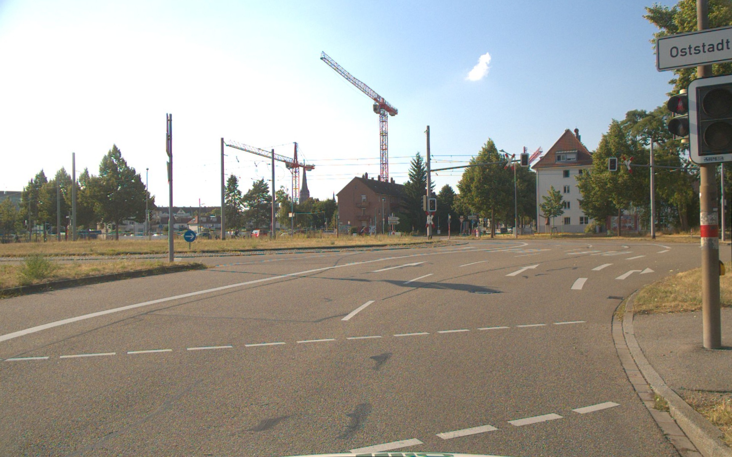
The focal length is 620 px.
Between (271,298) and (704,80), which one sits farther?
(704,80)

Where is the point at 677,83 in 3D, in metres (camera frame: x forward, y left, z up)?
(16.96, -8.42, 3.71)

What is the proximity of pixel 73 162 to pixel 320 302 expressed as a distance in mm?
55936

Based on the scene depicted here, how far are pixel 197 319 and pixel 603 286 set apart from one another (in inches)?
393

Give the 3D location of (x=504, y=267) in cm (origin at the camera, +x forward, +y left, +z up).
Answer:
(2096, -453, -139)

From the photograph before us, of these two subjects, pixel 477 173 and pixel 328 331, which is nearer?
pixel 328 331

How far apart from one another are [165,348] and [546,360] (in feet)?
15.3

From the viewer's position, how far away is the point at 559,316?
1040 centimetres

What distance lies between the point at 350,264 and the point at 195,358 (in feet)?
53.6

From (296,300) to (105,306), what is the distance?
3620 mm

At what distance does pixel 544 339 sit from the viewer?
8376mm

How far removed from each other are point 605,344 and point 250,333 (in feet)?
15.9

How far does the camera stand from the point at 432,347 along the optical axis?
7.83 metres

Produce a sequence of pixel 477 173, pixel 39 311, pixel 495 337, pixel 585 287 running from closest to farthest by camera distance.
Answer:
pixel 495 337, pixel 39 311, pixel 585 287, pixel 477 173

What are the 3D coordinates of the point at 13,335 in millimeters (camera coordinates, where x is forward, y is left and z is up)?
(8494, 4949, -1455)

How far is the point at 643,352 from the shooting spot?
7474mm

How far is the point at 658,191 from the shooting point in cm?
6270

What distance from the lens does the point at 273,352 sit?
24.5ft

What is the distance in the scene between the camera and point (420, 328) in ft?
30.2

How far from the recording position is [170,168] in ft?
70.1

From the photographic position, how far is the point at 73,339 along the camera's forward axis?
8.28 m

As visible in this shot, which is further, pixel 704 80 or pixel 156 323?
pixel 704 80

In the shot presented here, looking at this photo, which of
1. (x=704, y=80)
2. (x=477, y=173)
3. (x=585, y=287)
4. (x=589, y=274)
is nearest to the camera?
(x=585, y=287)
